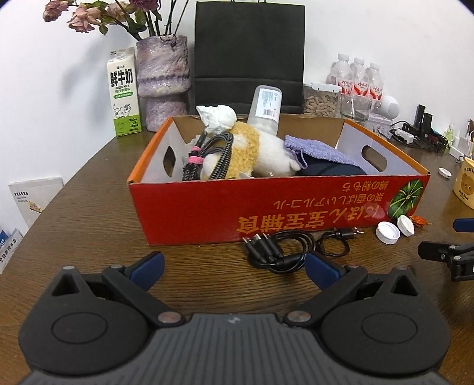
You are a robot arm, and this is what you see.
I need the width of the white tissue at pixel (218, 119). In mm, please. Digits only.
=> 40
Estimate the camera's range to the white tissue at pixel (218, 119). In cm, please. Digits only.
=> 23.5
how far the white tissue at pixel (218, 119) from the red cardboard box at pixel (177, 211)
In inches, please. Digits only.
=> 4.7
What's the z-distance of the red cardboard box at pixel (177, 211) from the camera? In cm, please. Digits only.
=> 17.7
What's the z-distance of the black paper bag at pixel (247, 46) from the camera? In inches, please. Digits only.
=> 16.2
